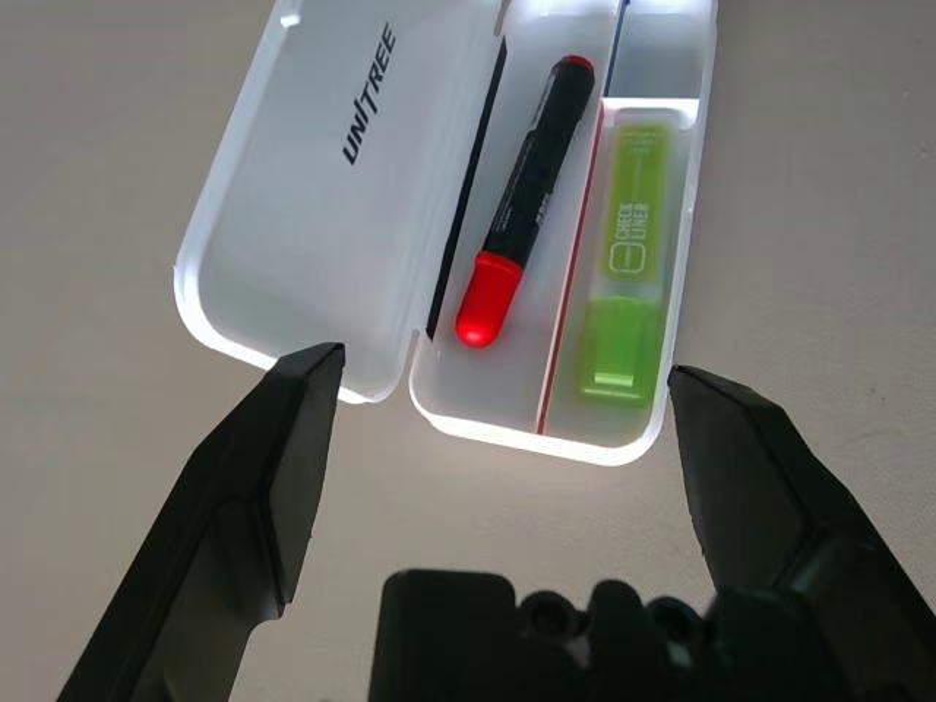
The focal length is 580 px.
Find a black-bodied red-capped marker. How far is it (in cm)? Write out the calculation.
Position in the image: (502, 259)
Opposite edges: (505, 193), (545, 208)
Apparent size = sqrt((545 - 505)**2 + (208 - 193)**2) = 43 px
Actual size ~ 1.6 cm
Distance from the camera = focal length * actual size / apparent size = 580 * 1.6 / 43 = 21.6 cm
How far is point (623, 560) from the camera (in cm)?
18.2
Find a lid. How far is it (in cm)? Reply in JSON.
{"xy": [313, 244], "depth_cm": 17.4}
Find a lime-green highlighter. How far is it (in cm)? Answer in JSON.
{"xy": [622, 335], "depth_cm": 19.4}
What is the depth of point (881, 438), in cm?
17.4
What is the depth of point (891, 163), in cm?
20.2
